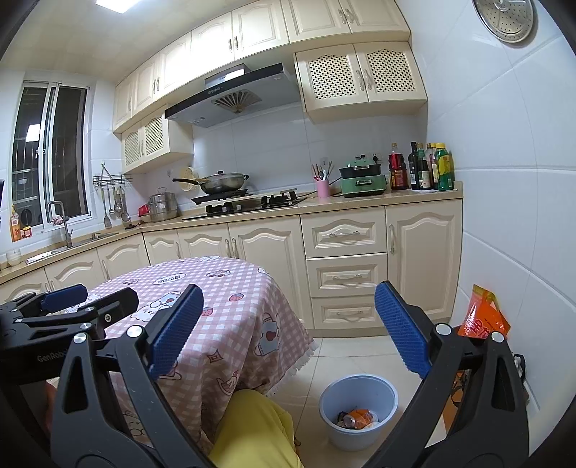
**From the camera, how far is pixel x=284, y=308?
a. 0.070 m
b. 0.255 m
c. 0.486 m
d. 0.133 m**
c. 0.486 m

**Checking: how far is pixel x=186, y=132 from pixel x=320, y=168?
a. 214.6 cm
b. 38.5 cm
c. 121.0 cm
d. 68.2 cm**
c. 121.0 cm

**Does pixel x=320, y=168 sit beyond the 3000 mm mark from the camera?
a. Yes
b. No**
b. No

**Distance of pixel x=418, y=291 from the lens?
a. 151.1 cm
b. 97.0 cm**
b. 97.0 cm

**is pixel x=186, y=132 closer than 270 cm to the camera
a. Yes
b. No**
a. Yes

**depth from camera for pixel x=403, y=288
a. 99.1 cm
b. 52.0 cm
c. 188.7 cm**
a. 99.1 cm

